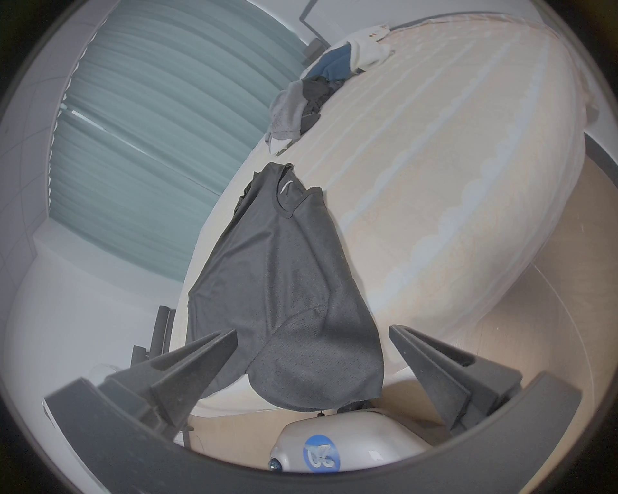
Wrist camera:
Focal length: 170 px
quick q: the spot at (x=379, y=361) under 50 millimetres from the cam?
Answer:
Nope.
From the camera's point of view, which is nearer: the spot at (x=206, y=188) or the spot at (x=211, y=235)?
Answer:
The spot at (x=211, y=235).
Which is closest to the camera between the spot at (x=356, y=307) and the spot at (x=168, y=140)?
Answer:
The spot at (x=356, y=307).
